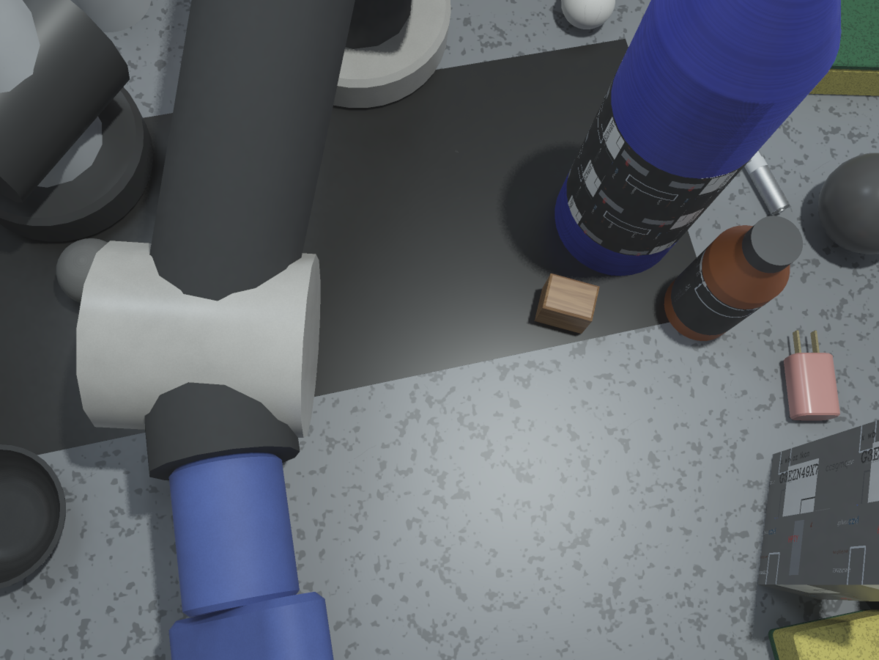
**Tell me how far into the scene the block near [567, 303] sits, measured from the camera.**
23 inches from the camera.

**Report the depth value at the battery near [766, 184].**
I'd say 25 inches.

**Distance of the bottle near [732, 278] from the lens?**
Maybe 20 inches.

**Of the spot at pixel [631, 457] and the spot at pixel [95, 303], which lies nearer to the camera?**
Looks like the spot at pixel [95, 303].

